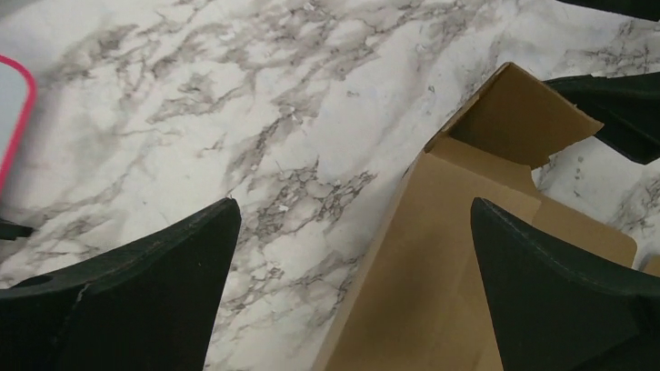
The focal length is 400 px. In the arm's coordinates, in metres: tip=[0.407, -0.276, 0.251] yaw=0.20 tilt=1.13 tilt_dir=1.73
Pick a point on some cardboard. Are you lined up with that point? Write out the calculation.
Cardboard: pixel (413, 325)
Spot straight below the gripper: (343, 238)
Error right in the picture ≈ 0.029 m
Error up in the picture ≈ -0.048 m
Picture right, in the arm's axes = (cos(yaw), sin(yaw)) = (cos(0.20), sin(0.20)) = (0.980, 0.199)
Picture up, in the arm's axes = (-sin(yaw), cos(yaw)) = (-0.199, 0.980)
Move = error right × picture right + error up × picture up = 0.029 × (0.980, 0.199) + (-0.048) × (-0.199, 0.980) = (0.038, -0.041) m
Target = tip + move = (0.407, -0.276) + (0.038, -0.041) = (0.445, -0.317) m
Distance to move = √(0.038² + (-0.041)²) = 0.056 m
Lined up (within 0.02 m)? 0.056 ≥ 0.02, so no
